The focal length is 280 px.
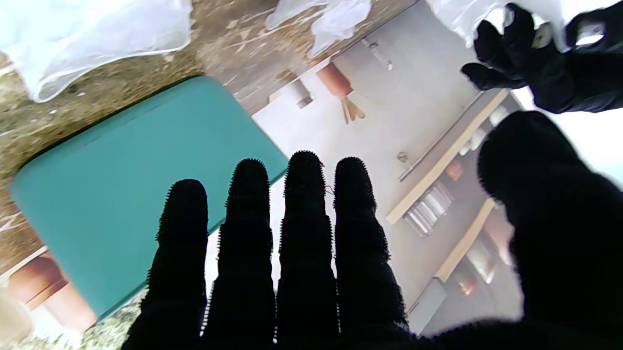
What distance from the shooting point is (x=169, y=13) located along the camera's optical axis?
196 mm

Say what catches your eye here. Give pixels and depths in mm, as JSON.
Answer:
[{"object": "container", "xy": [116, 198], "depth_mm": 244}]

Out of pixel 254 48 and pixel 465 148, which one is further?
pixel 465 148

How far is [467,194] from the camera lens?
0.872 meters

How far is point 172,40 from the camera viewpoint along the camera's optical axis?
8.55 inches

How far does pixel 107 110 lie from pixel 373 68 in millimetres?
751

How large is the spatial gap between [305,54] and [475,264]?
0.757m

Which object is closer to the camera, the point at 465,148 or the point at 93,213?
the point at 93,213

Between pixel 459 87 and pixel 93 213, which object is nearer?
pixel 93 213

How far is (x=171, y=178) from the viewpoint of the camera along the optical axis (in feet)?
0.870

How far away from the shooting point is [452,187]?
85.4cm

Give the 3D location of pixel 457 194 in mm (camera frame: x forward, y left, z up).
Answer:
(857, -445, -61)

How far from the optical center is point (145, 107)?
0.897 feet

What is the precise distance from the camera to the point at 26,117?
0.193m

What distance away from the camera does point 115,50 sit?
0.640ft

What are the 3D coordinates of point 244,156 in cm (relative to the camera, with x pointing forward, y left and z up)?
(30.0, 7.1, 2.0)

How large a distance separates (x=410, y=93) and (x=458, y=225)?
1.391 feet

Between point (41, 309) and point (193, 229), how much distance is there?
0.619 m
